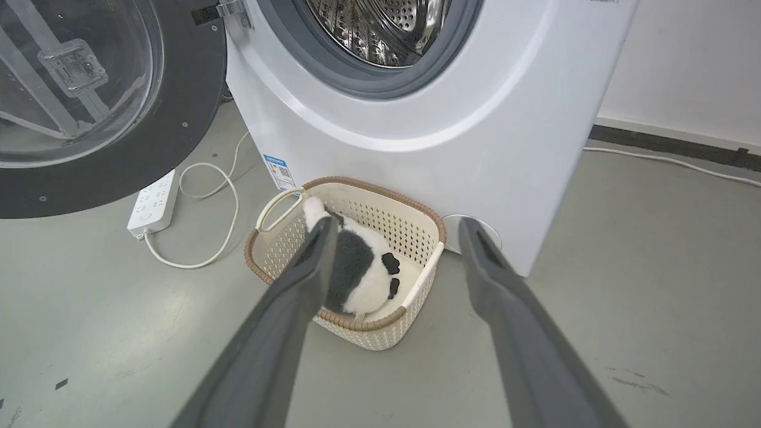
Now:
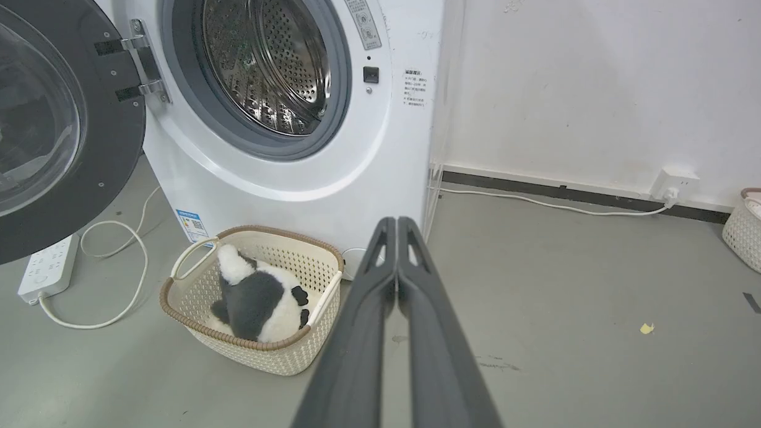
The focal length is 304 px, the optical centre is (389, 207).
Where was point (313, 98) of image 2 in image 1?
[410, 26]
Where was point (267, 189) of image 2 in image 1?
[357, 136]
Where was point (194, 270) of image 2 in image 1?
[280, 222]
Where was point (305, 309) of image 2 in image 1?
[395, 278]
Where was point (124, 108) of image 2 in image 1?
[203, 35]
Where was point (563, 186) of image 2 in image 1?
[742, 150]
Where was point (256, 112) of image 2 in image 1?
[345, 43]
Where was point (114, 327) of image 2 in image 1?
[208, 270]
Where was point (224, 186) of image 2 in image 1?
[310, 130]
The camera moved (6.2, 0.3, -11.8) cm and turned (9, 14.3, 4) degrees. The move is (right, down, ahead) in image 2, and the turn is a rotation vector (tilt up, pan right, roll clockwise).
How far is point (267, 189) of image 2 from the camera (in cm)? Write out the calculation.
Same point in image 1: (357, 136)
Lens distortion: small
Without the rotation = (357, 136) rotated by (-9, -14.3, -4) degrees = (275, 188)
Shift in x = 275 - 267 = 8 px, too small to triangulate
Depth by eye: about 61.0 cm
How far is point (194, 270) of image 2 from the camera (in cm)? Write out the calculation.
Same point in image 1: (280, 222)
Lens distortion: small
Without the rotation = (280, 222) rotated by (-9, -14.3, -4) degrees = (183, 288)
Shift in y = 288 - 270 = 18 px
Pixels from centre = 288 - 207 = 81 px
Depth = (focal length * move down - pixels from centre * move ahead) / shift = (304 * 0.3 - 81 * (-11.8)) / 18 = (91.2 - (-955.8)) / 18 = 1047 / 18 = 58.2 cm
